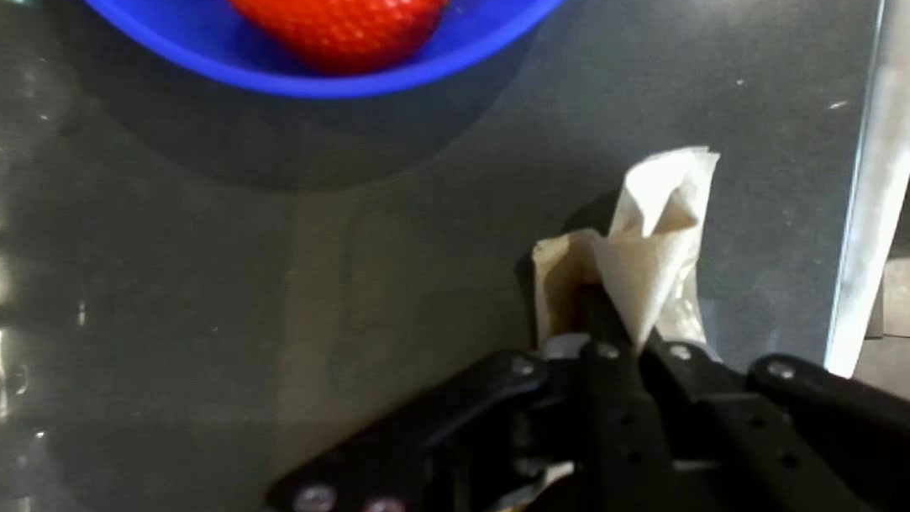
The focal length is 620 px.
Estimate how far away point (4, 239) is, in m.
0.17
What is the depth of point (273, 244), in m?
0.17
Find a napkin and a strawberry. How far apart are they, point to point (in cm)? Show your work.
Napkin: pixel (655, 248), depth: about 13.6 cm
Strawberry: pixel (340, 12), depth: about 12.6 cm
Gap across the image: about 8.3 cm
Depth gap = 13.6 - 12.6 = 1.0 cm
Straight-line distance = sqrt(gap across the image^2 + depth gap^2) = sqrt(8.3^2 + 1.0^2) = 8.4 cm
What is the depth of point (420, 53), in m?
0.14
